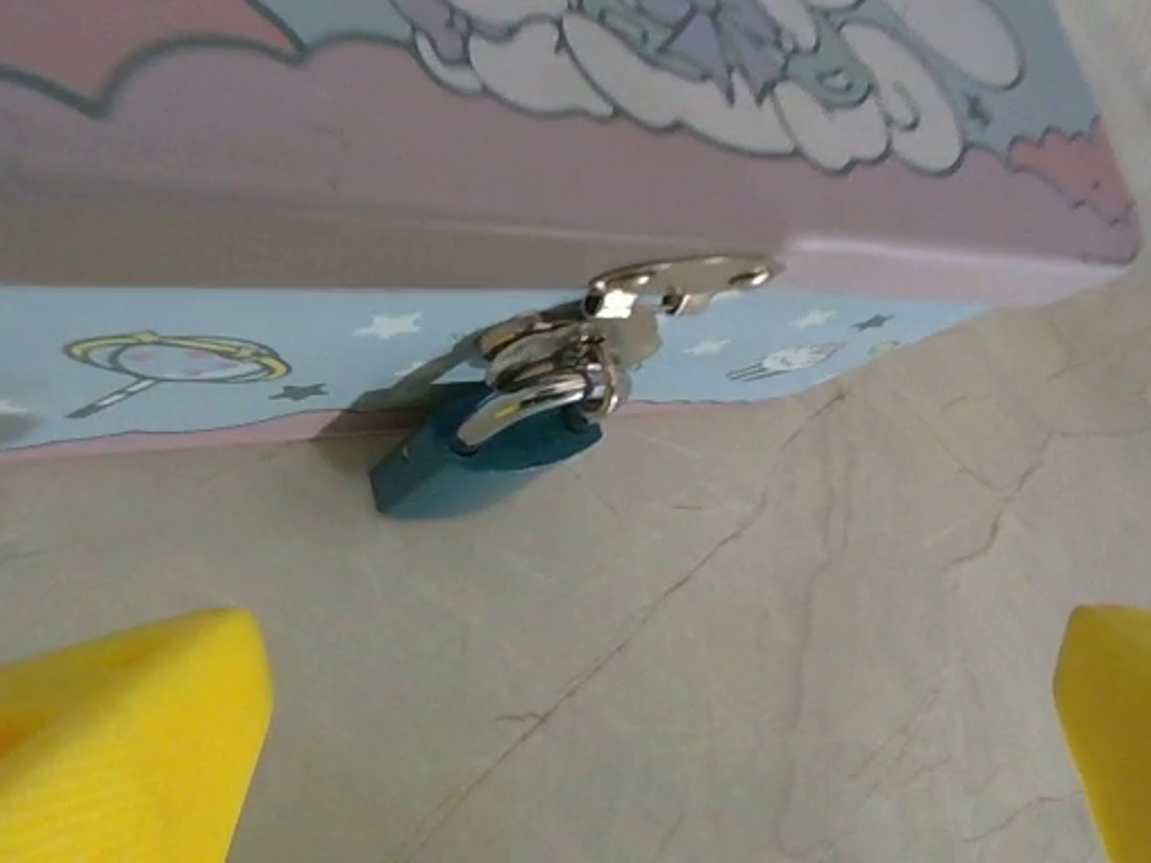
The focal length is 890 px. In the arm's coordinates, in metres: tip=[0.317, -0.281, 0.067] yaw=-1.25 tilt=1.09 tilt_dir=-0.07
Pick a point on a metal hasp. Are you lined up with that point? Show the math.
Metal hasp: at (564, 362)
Spot straight below the gripper: (464, 699)
Error right in the image ≈ -0.013 m (measured in the arm's xy plane; from this camera angle, the point appears right of the landing spot)
Error up in the image ≈ 0.032 m
Image right, in the arm's axes = (cos(yaw), sin(yaw)) = (cos(-1.25), sin(-1.25)) = (0.315, -0.949)
Image up, in the arm's axes = (-sin(yaw), cos(yaw)) = (0.949, 0.315)
Move = error right × image right + error up × image up = -0.013 × (0.315, -0.949) + 0.032 × (0.949, 0.315) = (0.026, 0.022) m
New position = tip + move = (0.317, -0.281) + (0.026, 0.022) = (0.343, -0.259) m
Distance to move = √(0.026² + 0.022²) = 0.034 m
Lined up (within 0.02 m)? 0.034 ≥ 0.02, so no
